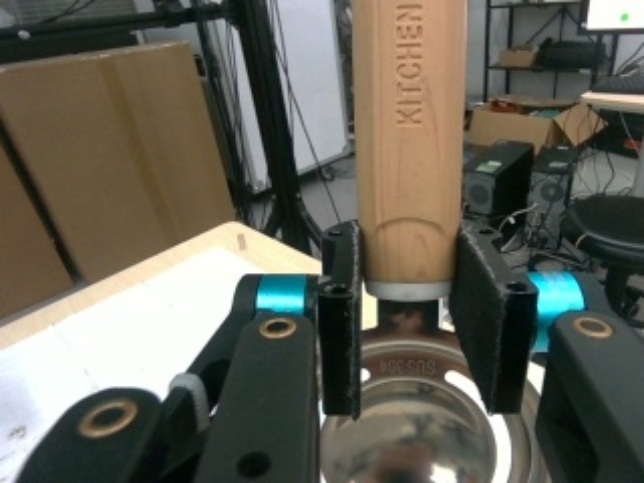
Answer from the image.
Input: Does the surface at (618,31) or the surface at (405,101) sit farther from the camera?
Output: The surface at (618,31).
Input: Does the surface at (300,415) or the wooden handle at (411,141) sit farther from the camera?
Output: The wooden handle at (411,141).
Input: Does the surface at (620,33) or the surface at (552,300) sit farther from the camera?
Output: The surface at (620,33).
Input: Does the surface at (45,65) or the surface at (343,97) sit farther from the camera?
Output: The surface at (343,97).
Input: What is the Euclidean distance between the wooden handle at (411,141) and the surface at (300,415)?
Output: 64 millimeters.
